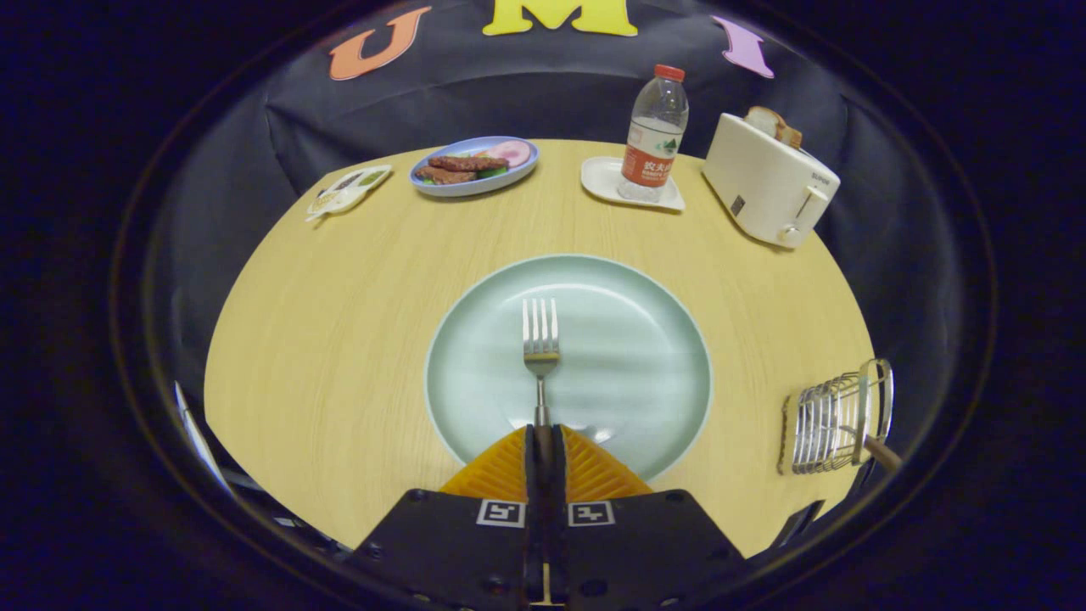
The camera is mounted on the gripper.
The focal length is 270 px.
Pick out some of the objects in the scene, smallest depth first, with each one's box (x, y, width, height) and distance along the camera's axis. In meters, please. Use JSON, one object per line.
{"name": "light green plate", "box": [424, 255, 289, 224], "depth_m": 0.195}
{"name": "white square plate", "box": [581, 157, 105, 53], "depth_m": 0.360}
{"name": "blue oval plate", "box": [410, 136, 130, 61], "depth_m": 0.399}

